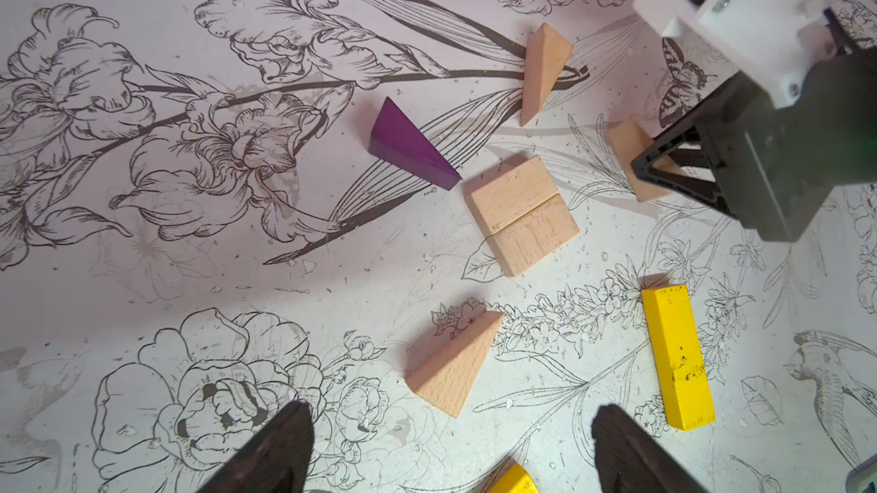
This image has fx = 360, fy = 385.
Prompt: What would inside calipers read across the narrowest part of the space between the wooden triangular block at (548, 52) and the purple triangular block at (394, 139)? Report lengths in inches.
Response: 2.9 inches

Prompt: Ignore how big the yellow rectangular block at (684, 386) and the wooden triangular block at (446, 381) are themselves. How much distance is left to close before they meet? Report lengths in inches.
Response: 4.8 inches

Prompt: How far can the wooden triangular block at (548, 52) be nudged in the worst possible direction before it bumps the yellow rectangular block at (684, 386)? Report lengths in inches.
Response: 5.7 inches

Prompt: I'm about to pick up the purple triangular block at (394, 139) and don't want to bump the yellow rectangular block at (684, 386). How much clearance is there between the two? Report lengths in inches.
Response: 6.3 inches

